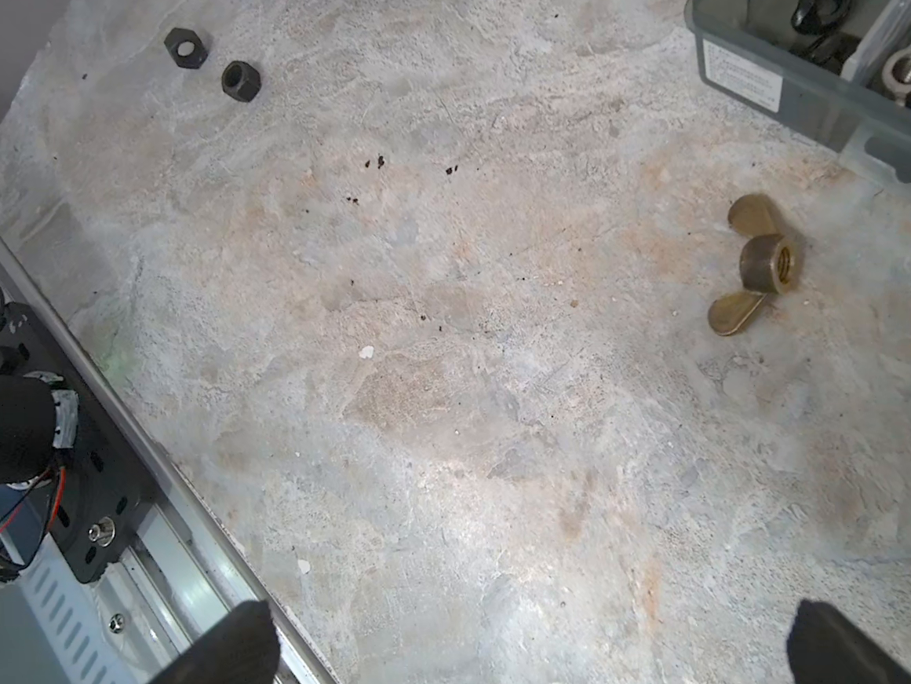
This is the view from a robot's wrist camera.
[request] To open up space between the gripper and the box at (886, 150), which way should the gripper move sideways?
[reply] Left
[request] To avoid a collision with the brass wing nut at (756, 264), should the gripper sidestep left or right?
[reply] Left
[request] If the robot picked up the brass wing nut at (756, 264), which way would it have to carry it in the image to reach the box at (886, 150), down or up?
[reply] Up
